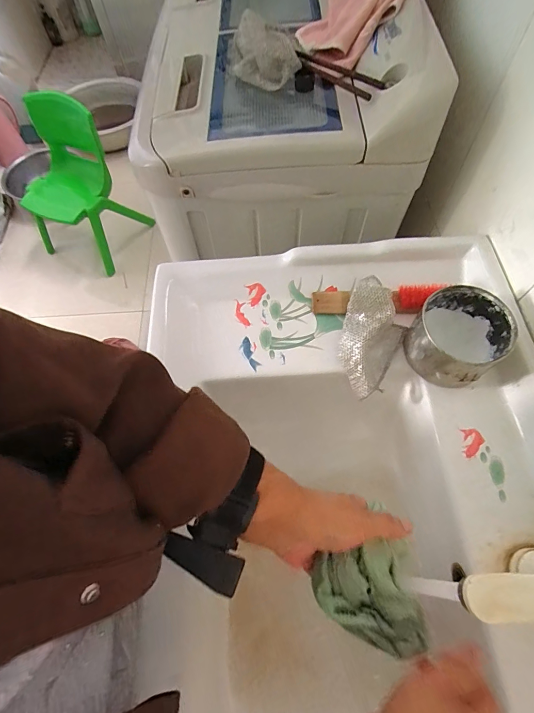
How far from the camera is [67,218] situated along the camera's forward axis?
1411 millimetres

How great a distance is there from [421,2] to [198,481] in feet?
2.235

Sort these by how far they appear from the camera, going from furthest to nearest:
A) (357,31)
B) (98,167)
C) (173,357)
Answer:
(98,167) → (357,31) → (173,357)

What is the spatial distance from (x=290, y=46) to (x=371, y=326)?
0.415m

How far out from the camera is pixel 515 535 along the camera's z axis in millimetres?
366

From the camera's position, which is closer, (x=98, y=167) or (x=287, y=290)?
(x=287, y=290)

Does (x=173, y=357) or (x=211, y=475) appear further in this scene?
(x=173, y=357)

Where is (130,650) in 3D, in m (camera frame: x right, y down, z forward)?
(-0.098, 0.212, 0.260)

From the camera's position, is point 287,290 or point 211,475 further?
point 287,290

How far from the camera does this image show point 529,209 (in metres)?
0.434

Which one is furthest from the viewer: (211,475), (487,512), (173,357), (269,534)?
(173,357)

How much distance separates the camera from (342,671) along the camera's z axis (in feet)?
1.346

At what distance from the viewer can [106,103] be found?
2048 mm

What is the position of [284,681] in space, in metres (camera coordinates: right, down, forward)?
(0.019, 0.370, 0.409)

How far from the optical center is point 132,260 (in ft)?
5.873

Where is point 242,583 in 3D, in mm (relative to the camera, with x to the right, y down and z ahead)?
(-31, 285, 453)

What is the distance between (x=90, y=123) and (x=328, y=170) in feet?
4.491

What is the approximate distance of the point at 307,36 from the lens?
61.6 cm

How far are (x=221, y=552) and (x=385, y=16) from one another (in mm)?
713

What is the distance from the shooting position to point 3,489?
0.161 metres

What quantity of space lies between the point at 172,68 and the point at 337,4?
0.283 meters

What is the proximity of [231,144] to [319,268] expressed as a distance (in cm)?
21.2

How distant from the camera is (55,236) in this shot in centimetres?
175.5
